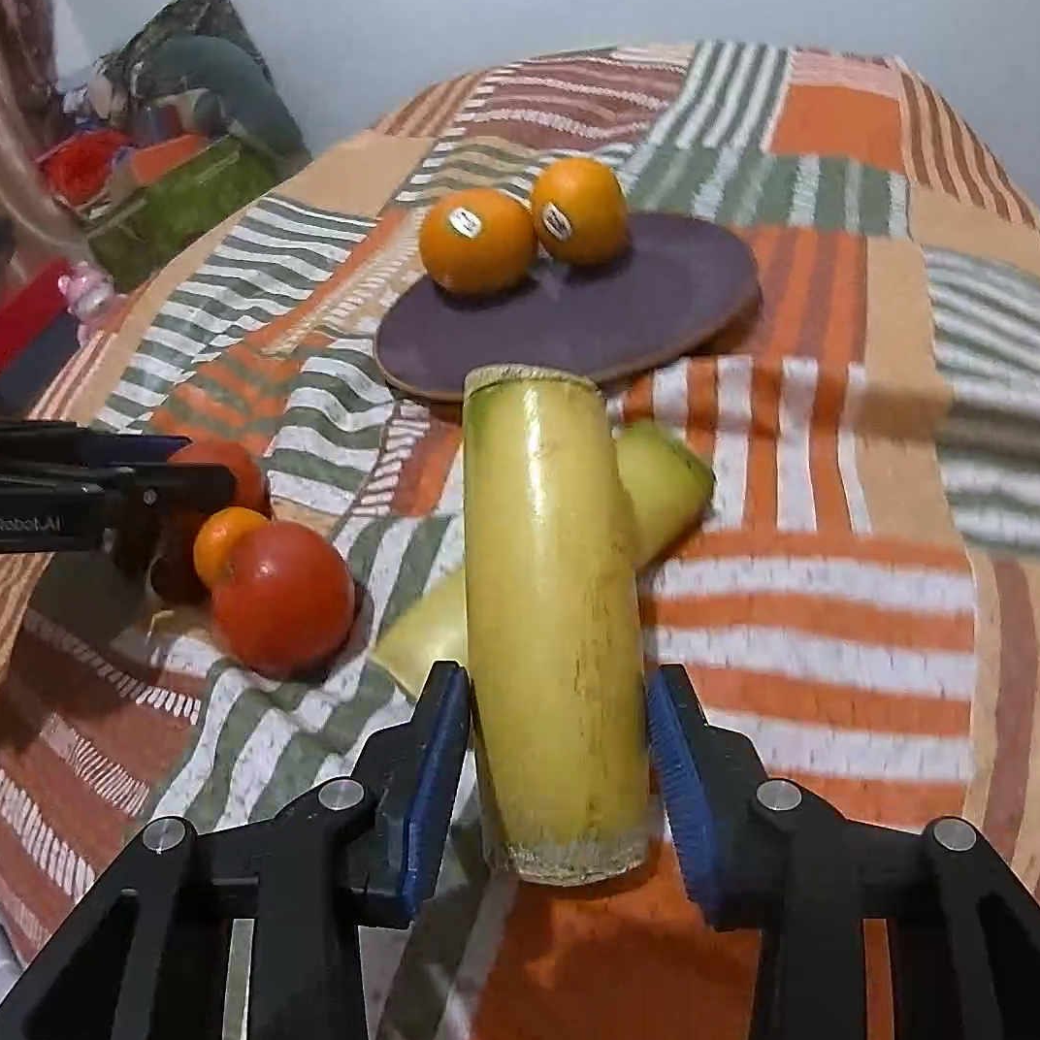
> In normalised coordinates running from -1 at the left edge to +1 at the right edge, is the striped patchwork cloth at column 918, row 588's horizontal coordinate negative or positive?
positive
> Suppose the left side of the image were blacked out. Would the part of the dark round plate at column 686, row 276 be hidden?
no
